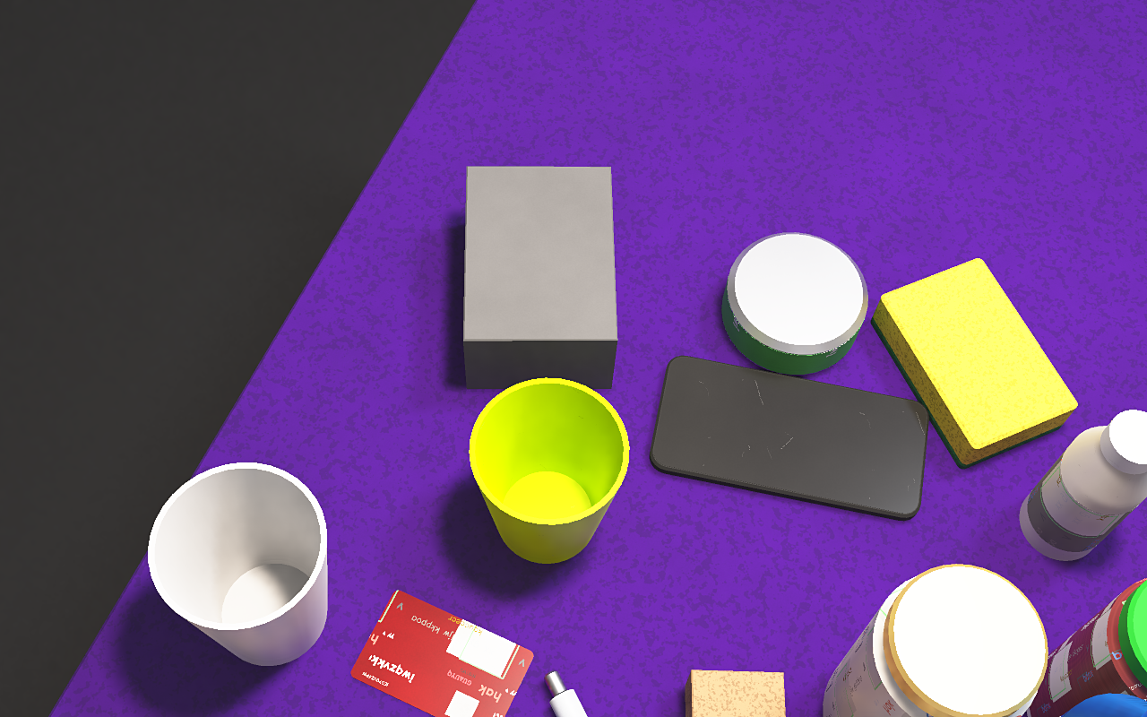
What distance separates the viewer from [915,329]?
84.4cm

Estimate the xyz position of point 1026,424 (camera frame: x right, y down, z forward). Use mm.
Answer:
(260, 38, 817)

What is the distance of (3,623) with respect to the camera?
5.497ft

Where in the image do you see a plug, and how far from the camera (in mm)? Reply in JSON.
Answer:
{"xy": [563, 697], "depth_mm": 753}

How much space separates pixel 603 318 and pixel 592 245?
49 mm

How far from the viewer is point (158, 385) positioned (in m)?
1.82

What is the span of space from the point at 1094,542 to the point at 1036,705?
10.0 centimetres

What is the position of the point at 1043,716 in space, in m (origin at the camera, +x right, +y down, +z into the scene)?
(0.246, 0.187, 0.745)

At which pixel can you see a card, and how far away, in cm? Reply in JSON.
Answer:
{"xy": [441, 661], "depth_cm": 77.4}

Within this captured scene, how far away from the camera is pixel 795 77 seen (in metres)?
0.97

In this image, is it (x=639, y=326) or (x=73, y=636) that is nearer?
(x=639, y=326)

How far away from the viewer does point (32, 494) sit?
5.746 ft

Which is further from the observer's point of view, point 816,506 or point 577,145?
point 577,145

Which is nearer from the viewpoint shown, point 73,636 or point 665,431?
point 665,431

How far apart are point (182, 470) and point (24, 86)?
0.66 m

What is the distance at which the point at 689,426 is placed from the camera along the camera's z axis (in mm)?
836

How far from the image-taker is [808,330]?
2.750 ft

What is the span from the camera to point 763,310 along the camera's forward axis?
2.767 ft

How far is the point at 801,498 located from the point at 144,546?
3.687ft
